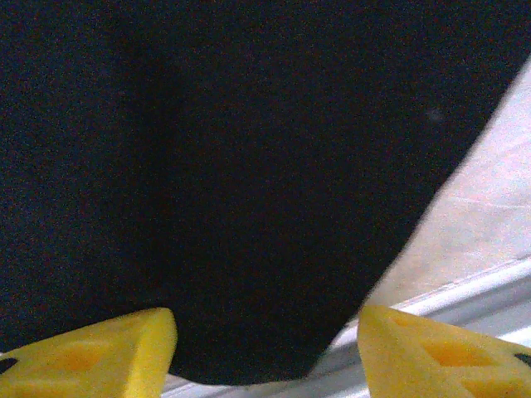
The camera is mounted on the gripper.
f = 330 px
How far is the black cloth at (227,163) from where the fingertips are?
1.9 in
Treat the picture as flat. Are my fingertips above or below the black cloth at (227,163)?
below
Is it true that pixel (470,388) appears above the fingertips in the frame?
no
